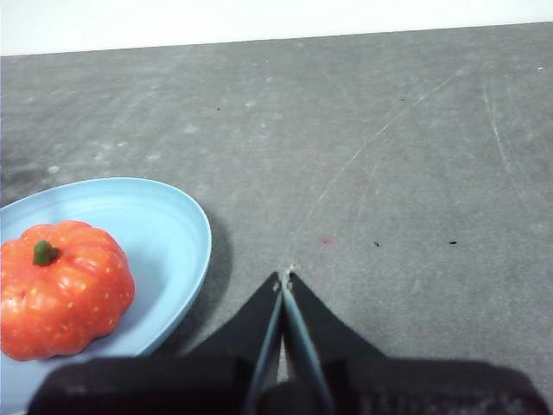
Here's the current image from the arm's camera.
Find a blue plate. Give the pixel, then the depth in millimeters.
(178, 225), 302 millimeters
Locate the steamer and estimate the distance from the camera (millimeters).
No steamer in view, so I can't say.
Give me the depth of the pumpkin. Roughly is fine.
It's about 200 millimeters away.
